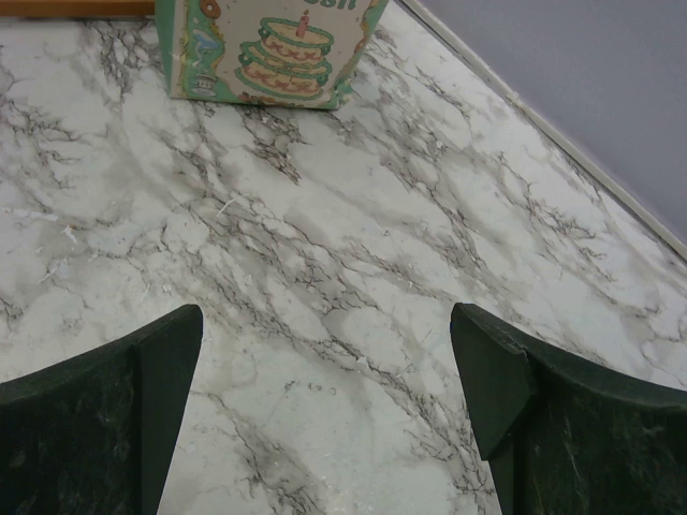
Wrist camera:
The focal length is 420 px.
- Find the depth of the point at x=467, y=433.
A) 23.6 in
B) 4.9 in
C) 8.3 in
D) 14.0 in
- D) 14.0 in
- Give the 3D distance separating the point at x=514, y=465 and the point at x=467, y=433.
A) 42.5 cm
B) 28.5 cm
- B) 28.5 cm
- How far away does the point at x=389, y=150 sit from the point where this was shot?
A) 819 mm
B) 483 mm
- B) 483 mm
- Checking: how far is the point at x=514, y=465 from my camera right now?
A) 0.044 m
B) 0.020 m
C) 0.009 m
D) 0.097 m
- D) 0.097 m
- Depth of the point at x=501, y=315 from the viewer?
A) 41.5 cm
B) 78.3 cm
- A) 41.5 cm
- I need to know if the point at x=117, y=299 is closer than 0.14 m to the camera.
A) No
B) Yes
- A) No
